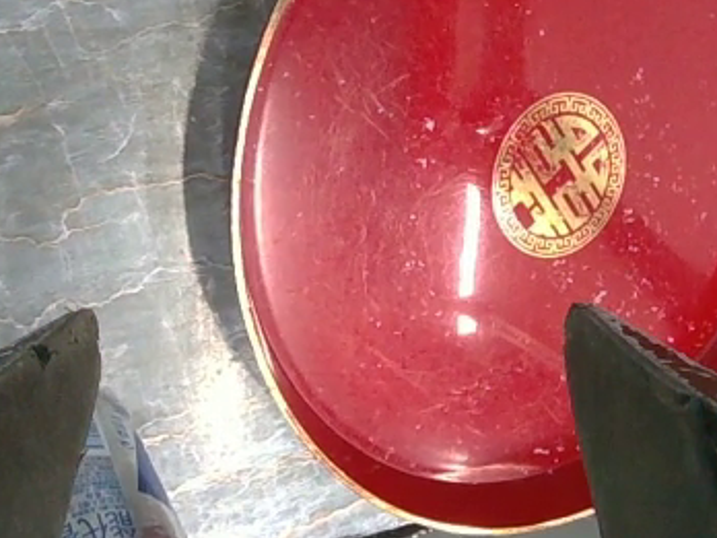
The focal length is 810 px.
Estimate the distance between the camera and the point at 514,151. Round it.

Estimated at 33 centimetres.

Find the depth of the point at 491,423. Round it.

The point at 491,423 sits about 36 centimetres away.

How much distance separates the camera from the point at 561,287? Round it.

It's roughly 36 centimetres from the lens.

